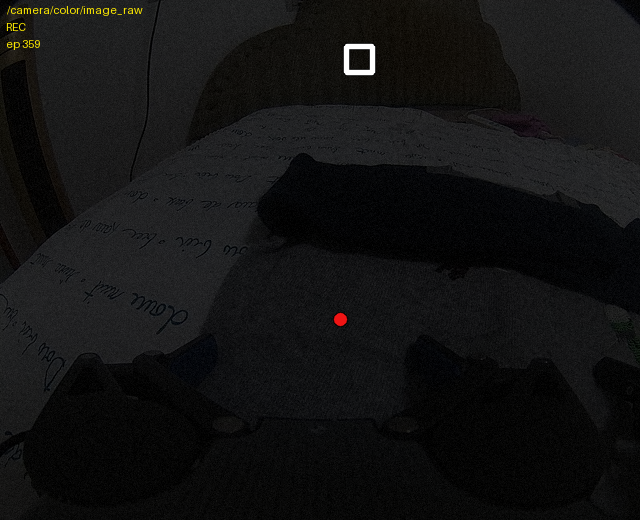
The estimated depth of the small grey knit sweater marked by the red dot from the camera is 15.3 cm.
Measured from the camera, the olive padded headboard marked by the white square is 86.8 cm away.
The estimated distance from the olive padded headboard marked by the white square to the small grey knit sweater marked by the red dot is 107.2 cm.
